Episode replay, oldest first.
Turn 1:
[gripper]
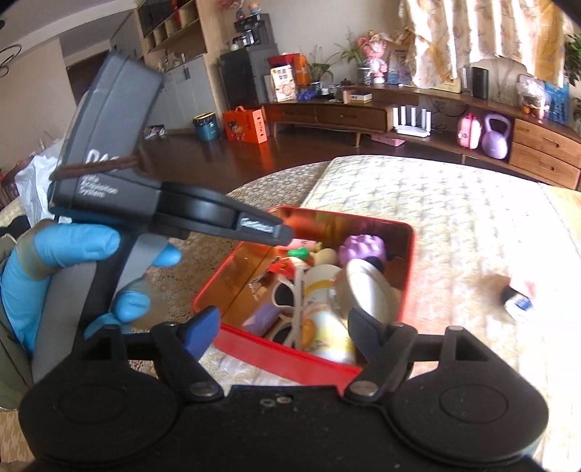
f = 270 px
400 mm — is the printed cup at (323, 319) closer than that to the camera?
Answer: Yes.
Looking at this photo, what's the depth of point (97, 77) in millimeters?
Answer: 76 mm.
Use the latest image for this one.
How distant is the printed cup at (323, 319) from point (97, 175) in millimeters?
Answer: 193 mm.
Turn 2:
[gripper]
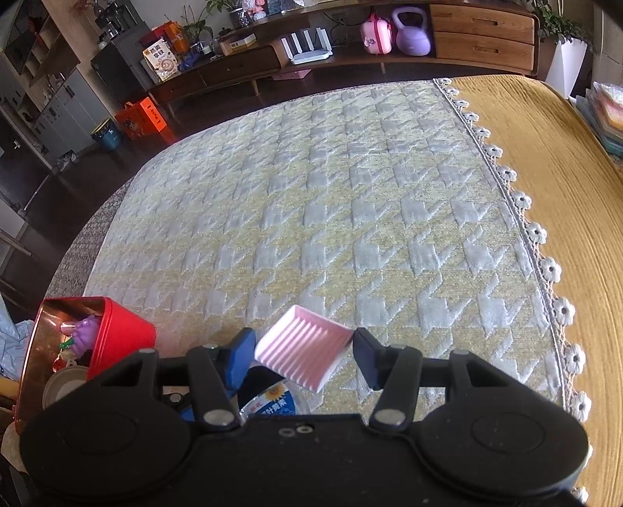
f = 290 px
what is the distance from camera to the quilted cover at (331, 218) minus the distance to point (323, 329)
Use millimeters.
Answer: 104 mm.
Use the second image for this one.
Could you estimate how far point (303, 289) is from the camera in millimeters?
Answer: 224 mm.
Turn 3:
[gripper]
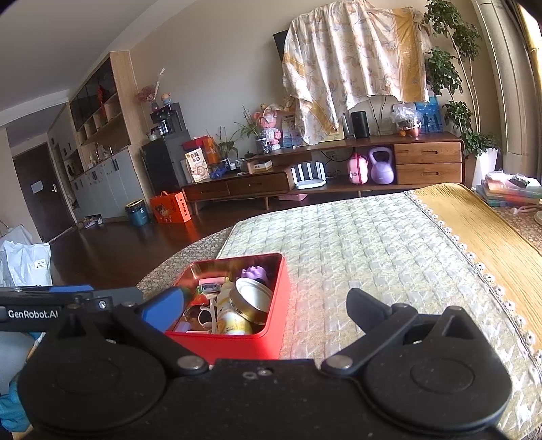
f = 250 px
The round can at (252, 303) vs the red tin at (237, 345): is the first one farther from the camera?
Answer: Yes.
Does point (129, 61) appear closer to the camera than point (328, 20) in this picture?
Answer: No.
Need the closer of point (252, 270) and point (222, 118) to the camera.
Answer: Point (252, 270).
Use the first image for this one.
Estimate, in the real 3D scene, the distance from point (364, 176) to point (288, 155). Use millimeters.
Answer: 1569 mm.
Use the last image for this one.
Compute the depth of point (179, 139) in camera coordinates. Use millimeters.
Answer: 2445 mm.
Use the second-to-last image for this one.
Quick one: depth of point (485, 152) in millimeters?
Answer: 238 mm.
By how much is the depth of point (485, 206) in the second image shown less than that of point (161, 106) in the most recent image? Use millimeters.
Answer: 2267 mm.
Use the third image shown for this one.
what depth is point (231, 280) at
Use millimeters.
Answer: 467 mm.
